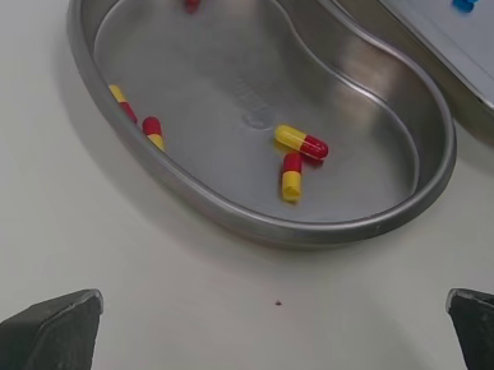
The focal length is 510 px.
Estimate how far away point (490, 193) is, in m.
0.20
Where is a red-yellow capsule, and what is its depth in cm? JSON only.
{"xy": [292, 161], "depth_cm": 19.8}
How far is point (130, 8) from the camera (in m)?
0.22
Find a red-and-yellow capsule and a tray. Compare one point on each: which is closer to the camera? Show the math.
Red-and-yellow capsule: pixel (287, 135), depth ≈ 20.2 cm
Tray: pixel (267, 54), depth ≈ 22.4 cm
Compare the depths: 20.2 < 22.4
Answer: red-and-yellow capsule
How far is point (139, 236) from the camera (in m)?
0.18
